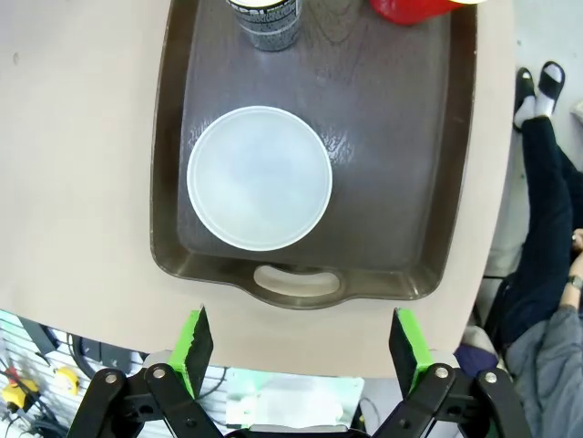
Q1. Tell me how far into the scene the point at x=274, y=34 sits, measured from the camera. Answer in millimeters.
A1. 215

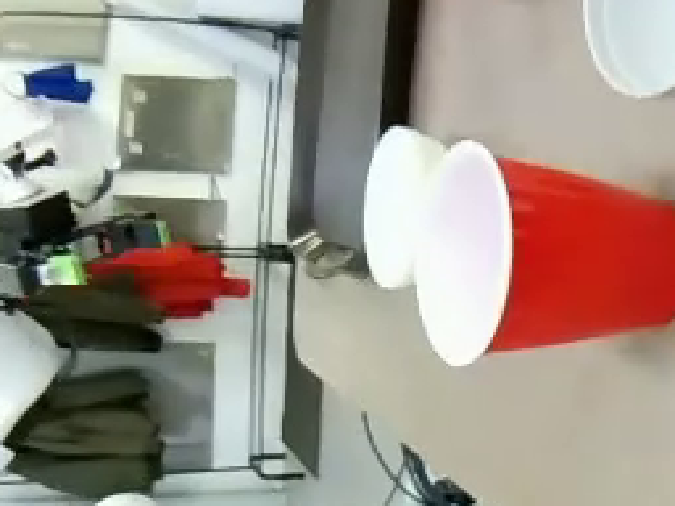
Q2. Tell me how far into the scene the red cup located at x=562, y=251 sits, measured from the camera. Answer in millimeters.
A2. 385

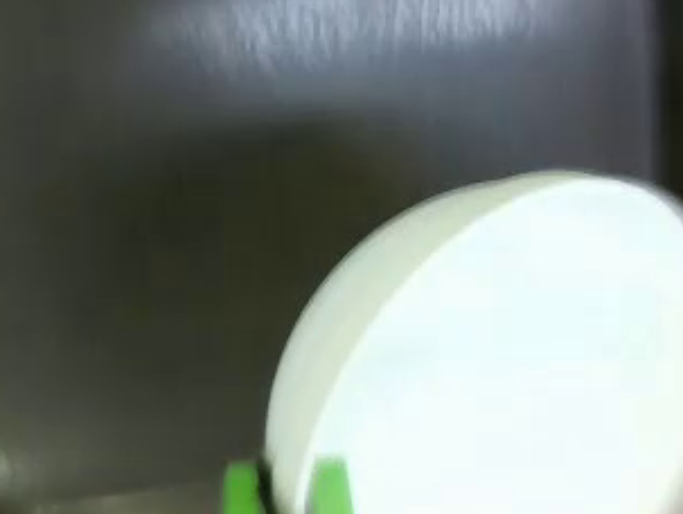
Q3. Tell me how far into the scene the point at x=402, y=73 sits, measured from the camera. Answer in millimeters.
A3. 243

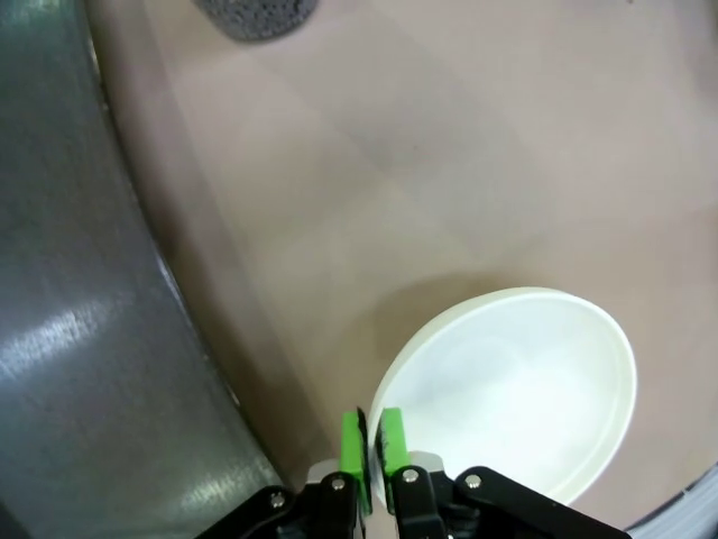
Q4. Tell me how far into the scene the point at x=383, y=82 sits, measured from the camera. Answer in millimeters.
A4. 153

